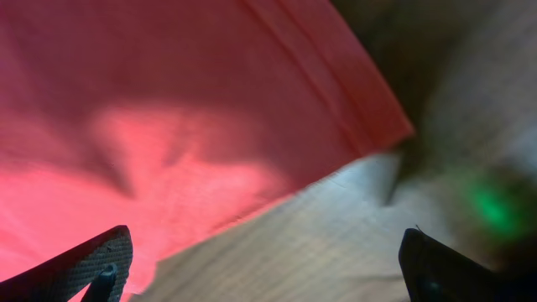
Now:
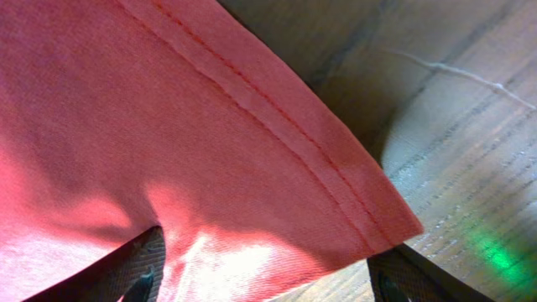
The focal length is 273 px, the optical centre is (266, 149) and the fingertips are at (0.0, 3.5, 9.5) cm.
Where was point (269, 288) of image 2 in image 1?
[257, 202]
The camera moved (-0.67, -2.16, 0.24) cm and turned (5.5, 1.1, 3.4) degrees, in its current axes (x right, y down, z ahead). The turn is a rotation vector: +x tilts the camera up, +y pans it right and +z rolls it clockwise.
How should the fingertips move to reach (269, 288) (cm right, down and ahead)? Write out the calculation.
In image 1: (257, 202)
Lens distortion: small
Corrected for the turn = (257, 202) rotated by (-5.5, -1.1, -3.4) degrees = (255, 230)
Disparity in y = 230 - 288 = -58 px
Pixels from centre = 230 - 149 = 81 px
Depth = (focal length · move down - pixels from centre · move ahead) / disparity = (273 · (-2.16) - 81 · 0.24) / (-58) = (-589.68 - 19.44) / (-58) = -609.12 / (-58) = 10.5 cm
Right of the camera = (x - centre x) · depth / focal length = (269 - 266) · 10.5 / 273 = 0.1 cm
Down from the camera = (y - centre y) · depth / focal length = (288 - 149) · 10.5 / 273 = 5.3 cm
Offset = (right, down, depth) - fingertips = (0.1, 5.3, 10.5) - (0.0, 3.5, 9.5) = (0.1, 1.8, 1.0) cm
Between the fingers? no
